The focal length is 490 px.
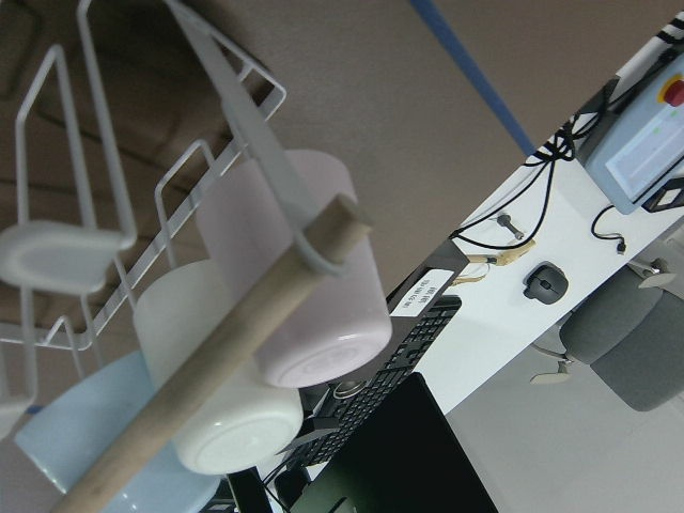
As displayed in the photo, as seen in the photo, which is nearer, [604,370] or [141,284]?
[141,284]

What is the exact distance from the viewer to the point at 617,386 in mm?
1882

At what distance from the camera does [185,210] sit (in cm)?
30.5

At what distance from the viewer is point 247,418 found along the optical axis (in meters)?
0.20

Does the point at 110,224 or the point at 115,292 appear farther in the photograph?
the point at 115,292

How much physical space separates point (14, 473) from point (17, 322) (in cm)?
19.5

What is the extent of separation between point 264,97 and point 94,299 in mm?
180

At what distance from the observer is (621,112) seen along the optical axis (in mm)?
609

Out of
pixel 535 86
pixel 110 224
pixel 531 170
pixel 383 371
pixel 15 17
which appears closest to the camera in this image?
pixel 15 17

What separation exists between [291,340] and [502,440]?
238.4 cm

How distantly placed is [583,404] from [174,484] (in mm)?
2290

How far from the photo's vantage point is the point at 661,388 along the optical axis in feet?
5.79

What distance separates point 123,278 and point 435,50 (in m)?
0.24

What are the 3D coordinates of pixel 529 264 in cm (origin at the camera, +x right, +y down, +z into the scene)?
(30.8, 1.6, 81.7)

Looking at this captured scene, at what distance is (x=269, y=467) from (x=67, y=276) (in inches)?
31.64

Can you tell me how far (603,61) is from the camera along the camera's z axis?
15.56 inches

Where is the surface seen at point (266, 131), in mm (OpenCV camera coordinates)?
(-27, -44, 177)

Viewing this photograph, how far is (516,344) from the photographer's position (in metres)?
1.05

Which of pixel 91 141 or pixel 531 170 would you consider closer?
pixel 91 141

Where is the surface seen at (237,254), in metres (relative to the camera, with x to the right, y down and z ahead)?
(-0.042, 0.000, 0.198)

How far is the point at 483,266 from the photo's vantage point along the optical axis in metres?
0.75

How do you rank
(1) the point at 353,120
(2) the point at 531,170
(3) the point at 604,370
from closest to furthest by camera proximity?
(1) the point at 353,120, (2) the point at 531,170, (3) the point at 604,370

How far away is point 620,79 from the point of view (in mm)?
584
